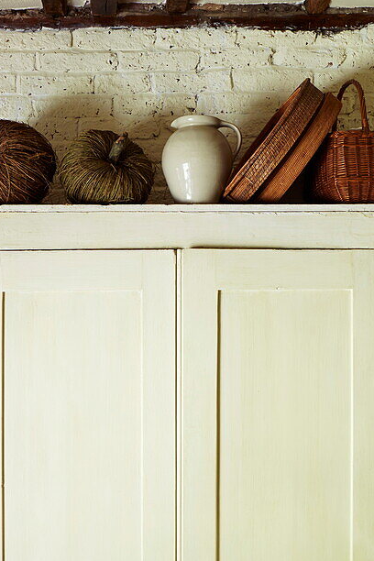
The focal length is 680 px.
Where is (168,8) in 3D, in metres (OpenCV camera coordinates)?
(-0.05, -0.74, 2.00)

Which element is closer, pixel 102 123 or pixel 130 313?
pixel 130 313

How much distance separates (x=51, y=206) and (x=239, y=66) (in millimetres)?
780

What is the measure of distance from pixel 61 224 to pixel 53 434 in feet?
1.60

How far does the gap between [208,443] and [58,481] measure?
36 cm

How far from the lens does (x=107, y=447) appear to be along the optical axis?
1561 millimetres

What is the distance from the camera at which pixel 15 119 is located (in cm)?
208

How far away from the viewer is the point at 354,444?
60.9 inches

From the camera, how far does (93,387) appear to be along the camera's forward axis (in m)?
1.58

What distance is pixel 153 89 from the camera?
206 cm

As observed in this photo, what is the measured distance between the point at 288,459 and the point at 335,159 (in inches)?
28.4

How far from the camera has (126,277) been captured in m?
1.59

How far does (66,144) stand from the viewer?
205 centimetres

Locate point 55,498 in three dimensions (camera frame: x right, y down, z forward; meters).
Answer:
(-0.31, 0.51, 1.55)

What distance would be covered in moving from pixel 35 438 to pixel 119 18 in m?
1.21

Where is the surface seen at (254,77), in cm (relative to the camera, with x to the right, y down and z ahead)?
(20, -58, 207)

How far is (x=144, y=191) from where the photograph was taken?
5.77 feet

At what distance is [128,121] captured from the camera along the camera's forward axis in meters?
2.06

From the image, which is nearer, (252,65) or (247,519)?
(247,519)

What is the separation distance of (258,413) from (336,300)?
322 millimetres

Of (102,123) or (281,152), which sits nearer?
(281,152)
